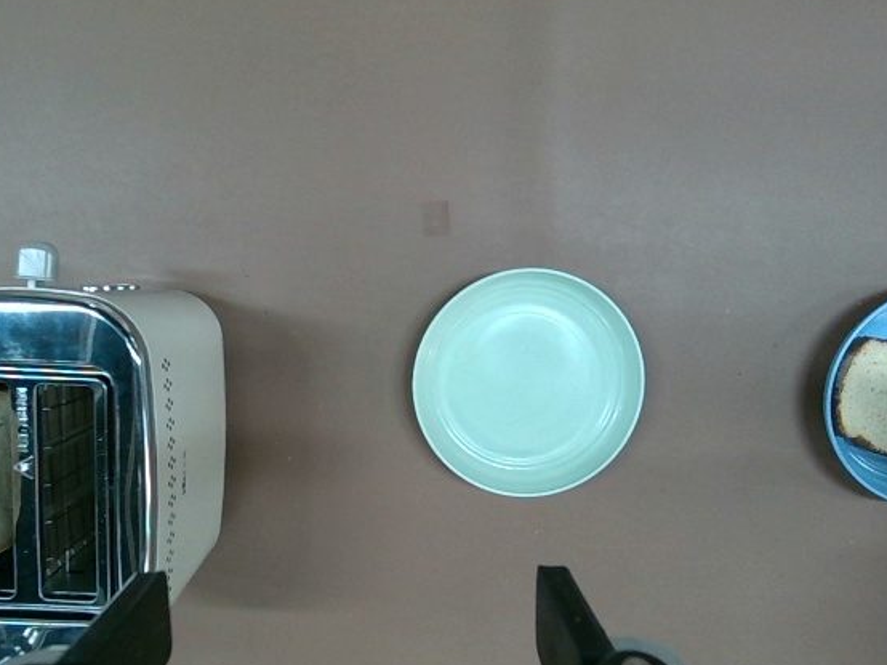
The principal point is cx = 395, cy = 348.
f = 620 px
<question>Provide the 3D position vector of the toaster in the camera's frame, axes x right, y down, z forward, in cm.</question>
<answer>[-17.0, 1.3, 37.0]</answer>
